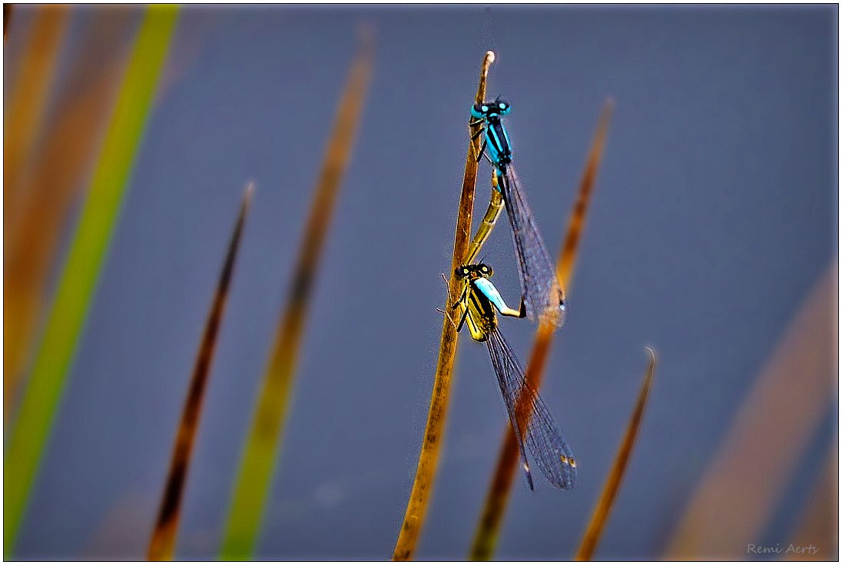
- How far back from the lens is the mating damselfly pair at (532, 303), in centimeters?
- about 8.3 centimeters
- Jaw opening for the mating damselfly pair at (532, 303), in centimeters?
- about 1.1 centimeters
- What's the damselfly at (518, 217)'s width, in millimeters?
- about 6 millimeters
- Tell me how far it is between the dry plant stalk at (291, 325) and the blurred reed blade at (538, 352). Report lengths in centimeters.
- about 2.8 centimeters
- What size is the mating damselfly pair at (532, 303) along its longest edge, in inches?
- about 1.6 inches
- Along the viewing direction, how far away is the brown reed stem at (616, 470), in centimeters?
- about 8.3 centimeters
